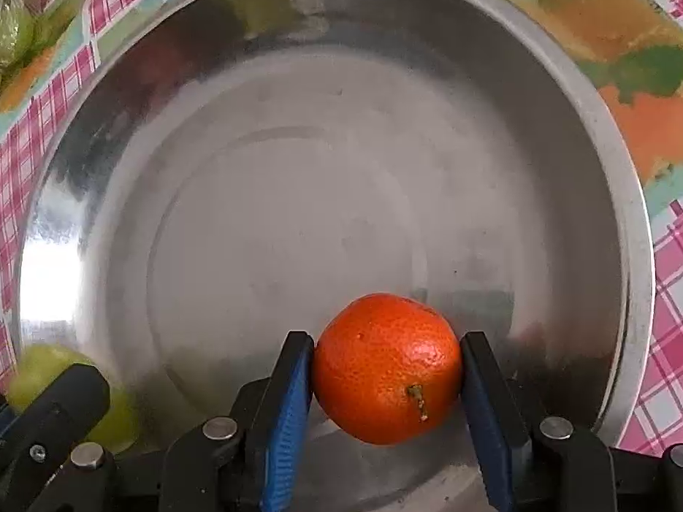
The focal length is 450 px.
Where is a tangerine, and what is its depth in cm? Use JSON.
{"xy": [385, 372], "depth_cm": 10.1}
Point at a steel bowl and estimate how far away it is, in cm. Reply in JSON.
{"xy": [320, 131], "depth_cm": 16.1}
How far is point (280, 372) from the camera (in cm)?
9.6
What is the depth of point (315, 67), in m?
0.165
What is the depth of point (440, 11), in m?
0.132
